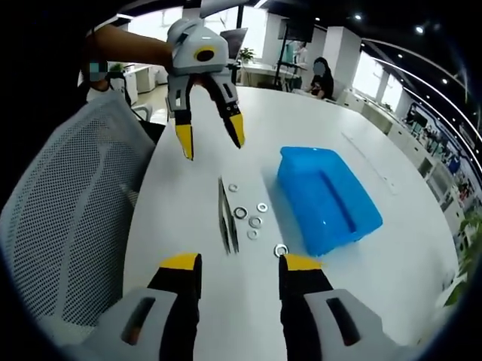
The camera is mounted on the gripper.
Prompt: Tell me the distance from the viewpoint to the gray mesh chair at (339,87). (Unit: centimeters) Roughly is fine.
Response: 178

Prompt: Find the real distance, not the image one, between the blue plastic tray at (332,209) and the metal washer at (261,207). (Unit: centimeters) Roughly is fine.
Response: 12

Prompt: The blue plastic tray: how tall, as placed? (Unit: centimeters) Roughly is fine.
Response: 5

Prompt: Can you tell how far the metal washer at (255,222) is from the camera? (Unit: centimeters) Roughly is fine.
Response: 21

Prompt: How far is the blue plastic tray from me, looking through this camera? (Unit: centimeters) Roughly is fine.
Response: 23

